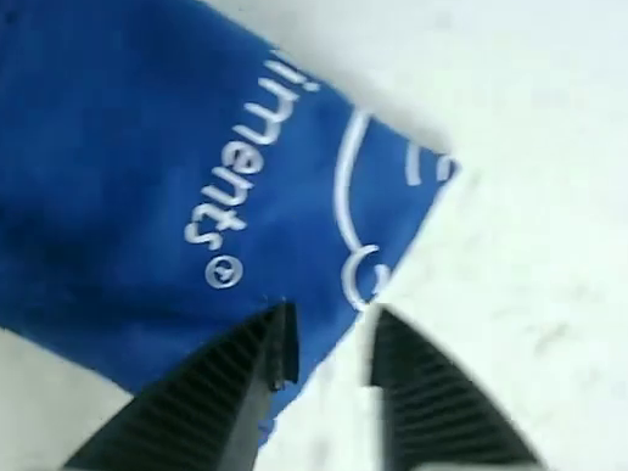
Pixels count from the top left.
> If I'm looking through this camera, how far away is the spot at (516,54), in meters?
0.212 m.
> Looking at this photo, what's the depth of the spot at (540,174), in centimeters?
22.1 cm.
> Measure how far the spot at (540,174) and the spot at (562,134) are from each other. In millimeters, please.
approx 18 mm
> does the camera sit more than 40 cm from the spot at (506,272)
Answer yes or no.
No
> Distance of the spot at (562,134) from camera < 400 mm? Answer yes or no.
Yes
